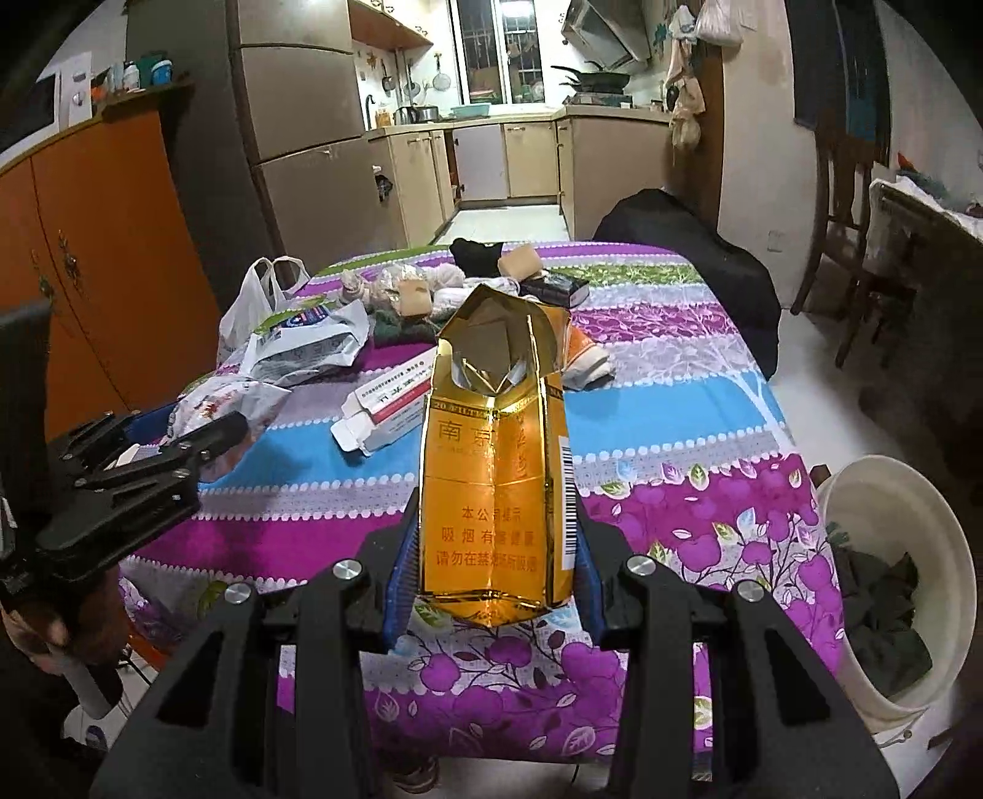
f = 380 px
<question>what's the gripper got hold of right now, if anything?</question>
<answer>It's holding an open, crumpled gold cigarette box between its jaws.</answer>
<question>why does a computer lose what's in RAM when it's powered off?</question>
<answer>Ordinary RAM is volatile, so it needs constant power to keep its data.</answer>
<question>Any idea how wide the crushed gold cigarette carton at (491, 480) is (millimeters)? Return JSON.</question>
<answer>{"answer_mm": 44}</answer>
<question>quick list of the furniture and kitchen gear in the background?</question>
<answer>orange cabinet, fridge, microwave, wok, range hood, wooden chair</answer>
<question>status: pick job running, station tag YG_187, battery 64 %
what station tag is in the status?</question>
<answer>YG_187</answer>
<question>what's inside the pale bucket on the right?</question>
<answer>dark cloth</answer>
